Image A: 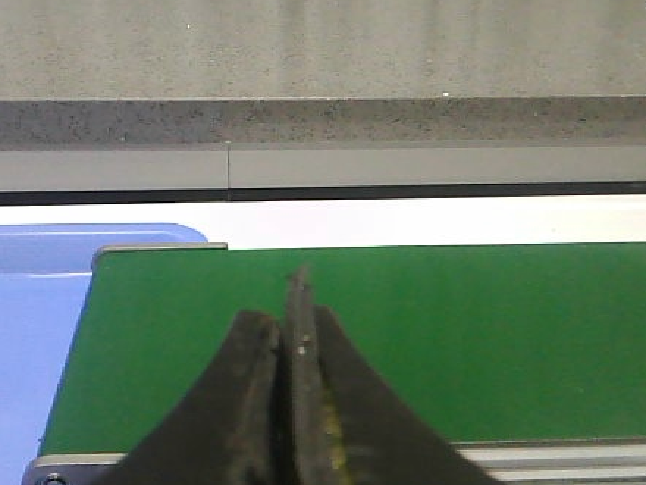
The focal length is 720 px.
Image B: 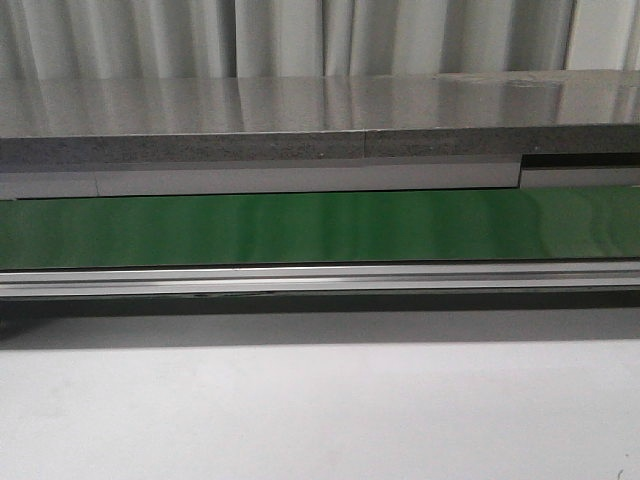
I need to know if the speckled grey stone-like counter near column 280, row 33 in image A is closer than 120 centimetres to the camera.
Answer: yes
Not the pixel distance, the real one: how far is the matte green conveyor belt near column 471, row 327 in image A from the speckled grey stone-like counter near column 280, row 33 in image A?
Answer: Around 42.5 centimetres.
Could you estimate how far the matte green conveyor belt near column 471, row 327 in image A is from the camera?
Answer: About 38.4 centimetres.
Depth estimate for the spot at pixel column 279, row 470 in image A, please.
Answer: About 9.6 centimetres.
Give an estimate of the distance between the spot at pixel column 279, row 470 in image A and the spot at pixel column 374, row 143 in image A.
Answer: Somewhere around 50.7 centimetres.
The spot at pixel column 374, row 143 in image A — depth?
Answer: About 58.7 centimetres.
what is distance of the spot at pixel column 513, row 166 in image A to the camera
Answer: 61.6 centimetres or so.
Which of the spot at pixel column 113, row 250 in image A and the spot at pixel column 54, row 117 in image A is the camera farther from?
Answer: It would be the spot at pixel column 54, row 117 in image A.
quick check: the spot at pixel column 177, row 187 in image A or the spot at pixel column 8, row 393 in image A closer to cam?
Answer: The spot at pixel column 8, row 393 in image A is closer to the camera.
